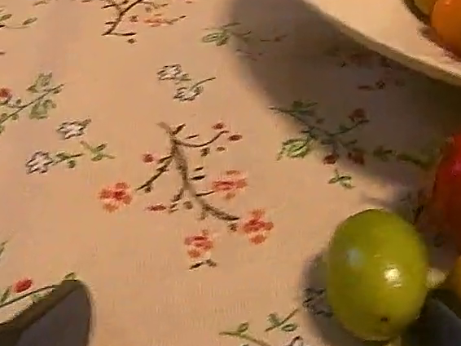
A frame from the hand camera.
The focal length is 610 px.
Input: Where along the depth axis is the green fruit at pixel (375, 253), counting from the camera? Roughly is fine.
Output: 145 mm
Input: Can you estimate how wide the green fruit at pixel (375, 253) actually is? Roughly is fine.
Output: 25 mm
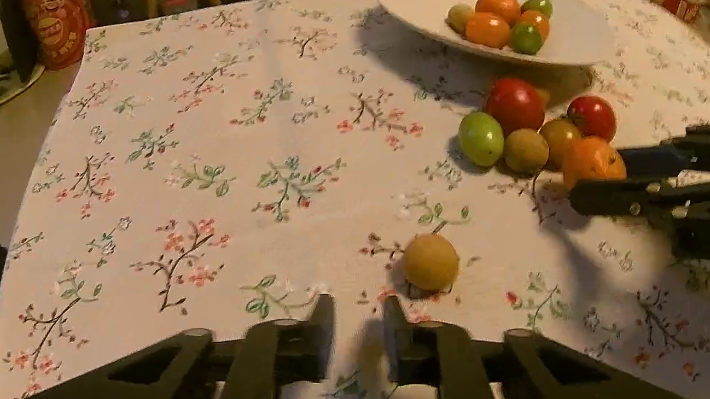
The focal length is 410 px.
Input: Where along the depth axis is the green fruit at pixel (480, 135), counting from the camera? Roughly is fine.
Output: 219 mm
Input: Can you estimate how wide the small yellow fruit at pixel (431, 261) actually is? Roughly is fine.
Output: 24 mm
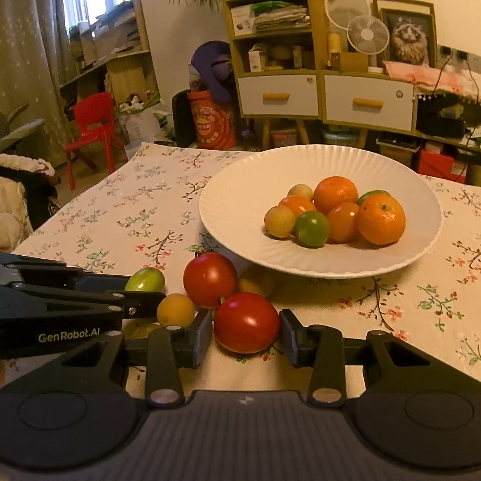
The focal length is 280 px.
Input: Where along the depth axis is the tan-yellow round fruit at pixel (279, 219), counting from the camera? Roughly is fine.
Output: 206 mm
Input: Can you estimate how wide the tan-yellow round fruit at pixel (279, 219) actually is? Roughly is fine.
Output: 23 mm
